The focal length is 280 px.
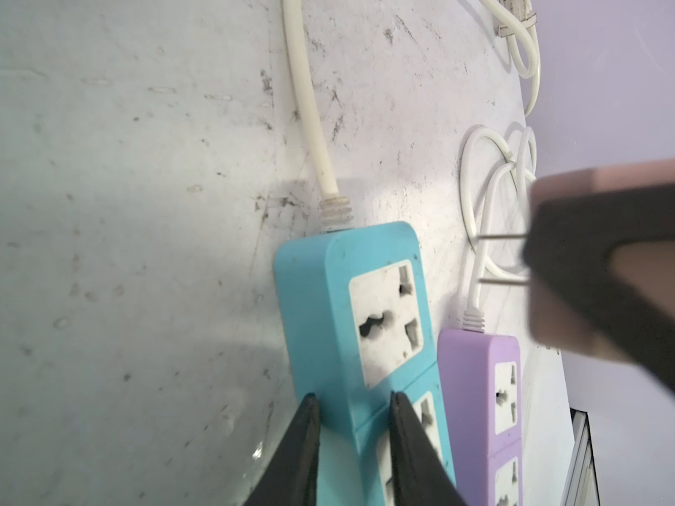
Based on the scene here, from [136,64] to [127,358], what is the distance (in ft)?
0.250

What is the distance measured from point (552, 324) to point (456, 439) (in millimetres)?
120

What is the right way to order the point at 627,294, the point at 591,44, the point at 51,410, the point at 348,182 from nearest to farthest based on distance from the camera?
the point at 627,294, the point at 51,410, the point at 348,182, the point at 591,44

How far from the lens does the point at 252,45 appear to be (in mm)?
107

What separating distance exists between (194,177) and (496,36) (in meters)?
0.334

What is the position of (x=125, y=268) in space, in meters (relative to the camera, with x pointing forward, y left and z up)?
(0.080, 0.056, -0.004)

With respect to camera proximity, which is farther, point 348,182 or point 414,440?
point 348,182

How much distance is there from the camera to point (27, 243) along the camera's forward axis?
0.070m

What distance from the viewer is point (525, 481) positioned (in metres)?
0.245

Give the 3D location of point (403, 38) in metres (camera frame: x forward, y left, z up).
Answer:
(0.171, -0.041, 0.124)

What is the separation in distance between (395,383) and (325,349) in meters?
0.030

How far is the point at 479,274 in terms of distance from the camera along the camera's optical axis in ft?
0.612

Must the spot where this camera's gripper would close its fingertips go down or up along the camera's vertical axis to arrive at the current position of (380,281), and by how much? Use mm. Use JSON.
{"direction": "up", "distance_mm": 40}

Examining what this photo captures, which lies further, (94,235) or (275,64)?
(275,64)

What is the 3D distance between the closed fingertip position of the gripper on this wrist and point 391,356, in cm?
2.1

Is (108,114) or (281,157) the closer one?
(108,114)

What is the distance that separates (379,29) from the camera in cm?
15.6

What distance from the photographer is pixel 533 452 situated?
26.4 centimetres

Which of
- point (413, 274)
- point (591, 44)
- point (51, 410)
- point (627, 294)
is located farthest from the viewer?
point (591, 44)

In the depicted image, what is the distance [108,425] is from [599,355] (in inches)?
4.65

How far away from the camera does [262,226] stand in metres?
0.105

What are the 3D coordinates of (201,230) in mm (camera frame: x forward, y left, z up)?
(93, 42, 7)

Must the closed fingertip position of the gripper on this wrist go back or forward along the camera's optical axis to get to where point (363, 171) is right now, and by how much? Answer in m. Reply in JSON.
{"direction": "forward", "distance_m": 0.047}

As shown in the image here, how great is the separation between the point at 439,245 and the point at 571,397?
17.50 inches

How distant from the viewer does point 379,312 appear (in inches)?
3.78

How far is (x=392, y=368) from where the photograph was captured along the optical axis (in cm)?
9.8

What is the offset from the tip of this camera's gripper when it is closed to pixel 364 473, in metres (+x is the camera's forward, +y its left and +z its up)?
(-0.008, -0.002, -0.013)
